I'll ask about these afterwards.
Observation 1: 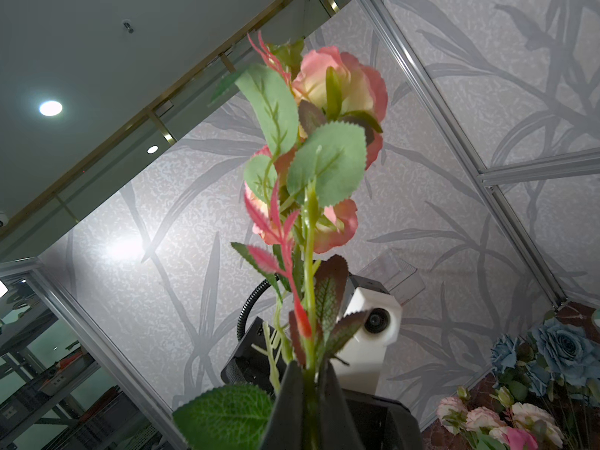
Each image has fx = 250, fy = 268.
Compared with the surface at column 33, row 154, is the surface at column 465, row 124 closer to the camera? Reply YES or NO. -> YES
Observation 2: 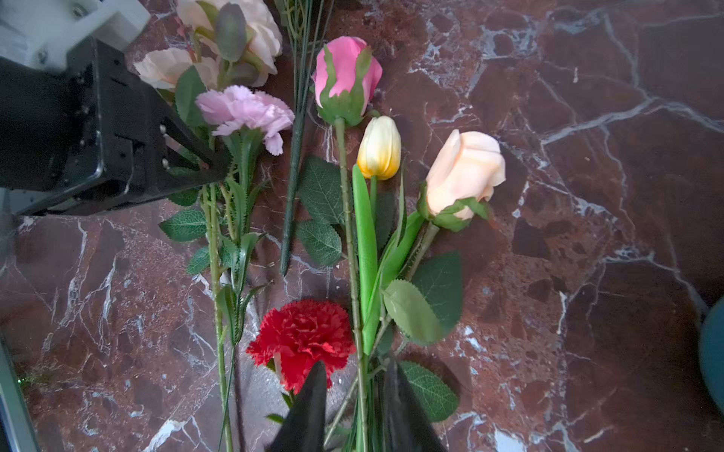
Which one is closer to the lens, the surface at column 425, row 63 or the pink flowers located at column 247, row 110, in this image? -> The pink flowers located at column 247, row 110
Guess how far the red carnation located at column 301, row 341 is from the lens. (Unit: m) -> Approx. 0.16 metres
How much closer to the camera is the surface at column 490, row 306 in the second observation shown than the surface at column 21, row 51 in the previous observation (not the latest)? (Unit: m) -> 1.27 metres
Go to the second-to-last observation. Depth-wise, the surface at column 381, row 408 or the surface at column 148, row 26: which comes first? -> The surface at column 381, row 408
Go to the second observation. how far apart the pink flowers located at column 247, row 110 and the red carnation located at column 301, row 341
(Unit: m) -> Approx. 0.15 metres
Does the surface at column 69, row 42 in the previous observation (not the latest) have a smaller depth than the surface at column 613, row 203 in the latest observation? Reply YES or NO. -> NO
